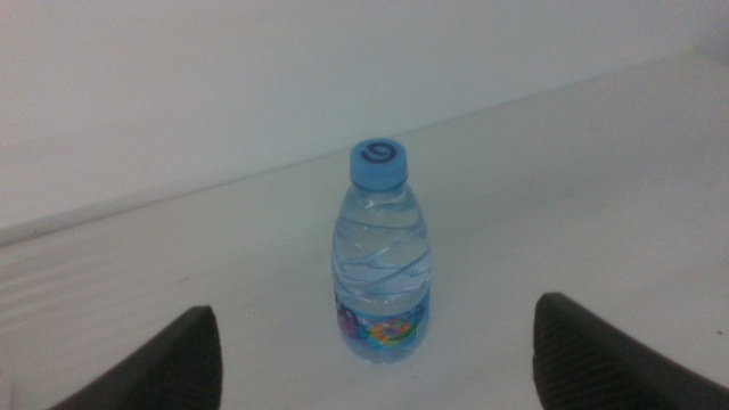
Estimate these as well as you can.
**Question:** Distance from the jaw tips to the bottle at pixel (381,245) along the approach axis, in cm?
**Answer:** The bottle at pixel (381,245): 17.3 cm.

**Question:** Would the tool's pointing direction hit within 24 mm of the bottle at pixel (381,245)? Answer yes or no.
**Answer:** no

